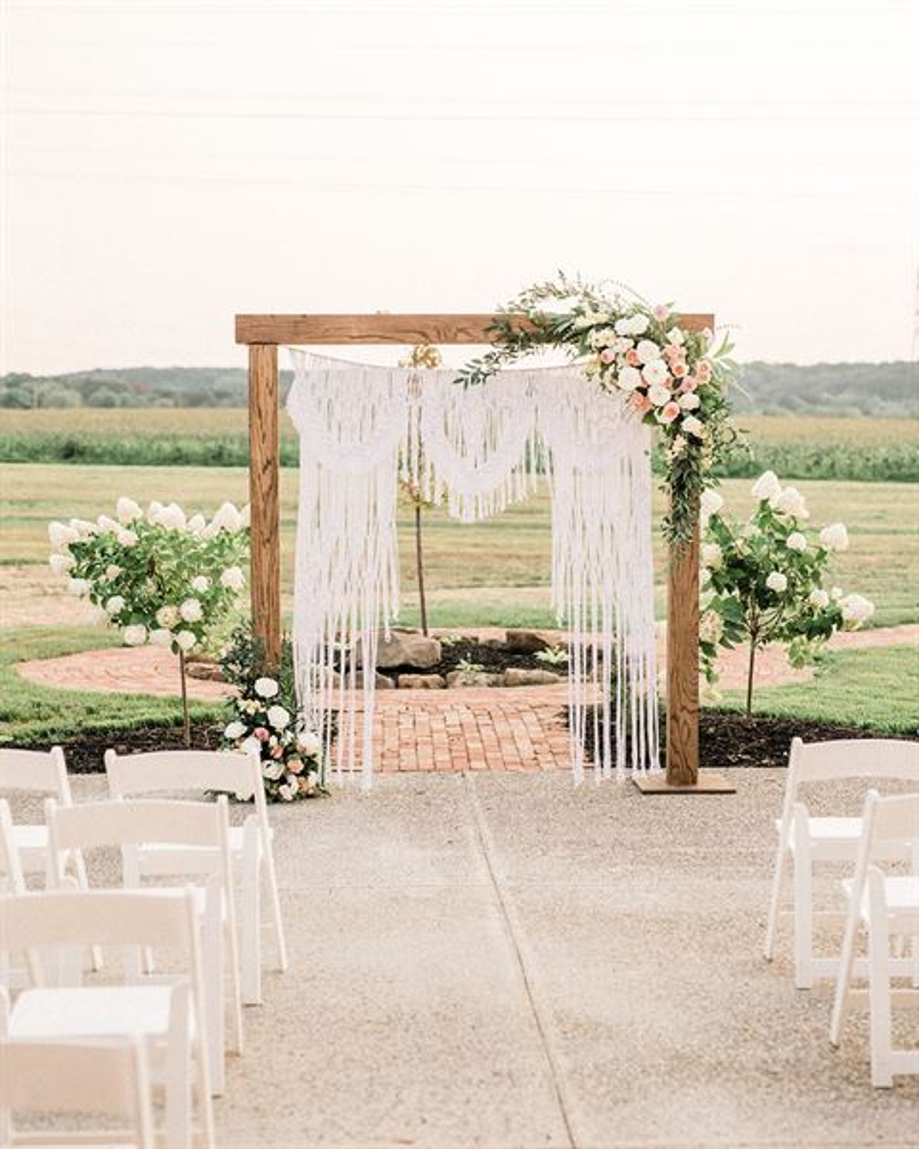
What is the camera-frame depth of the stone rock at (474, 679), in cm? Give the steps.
Opposite edges: (446, 679), (501, 679)
Actual size across the view ≈ 35.1 cm
Size in pixels = 501 − 446 = 55 px
Focal length ≈ 1870 px
Depth = focal length × actual size ÷ size in pixels = 1870 × 35.1 ÷ 55 = 1193.4 cm
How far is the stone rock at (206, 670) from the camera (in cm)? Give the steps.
Opposite edges: (186, 668), (223, 673)
Actual size across the view ≈ 24.1 cm
Size in pixels = √((223 − 186)² + (673 − 668)²) = 37 px
Depth = focal length × actual size ÷ size in pixels = 1870 × 24.1 ÷ 37 = 1218.0 cm
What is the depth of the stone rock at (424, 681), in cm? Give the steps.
Opposite edges: (396, 681), (445, 681)
Actual size across the view ≈ 30.6 cm
Size in pixels = 445 − 396 = 49 px
Depth = focal length × actual size ÷ size in pixels = 1870 × 30.6 ÷ 49 = 1167.8 cm
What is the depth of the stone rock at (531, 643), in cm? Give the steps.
Opposite edges: (505, 641), (552, 644)
Actual size across the view ≈ 31.7 cm
Size in pixels = √((552 − 505)² + (644 − 641)²) = 47 px
Depth = focal length × actual size ÷ size in pixels = 1870 × 31.7 ÷ 47 = 1261.3 cm
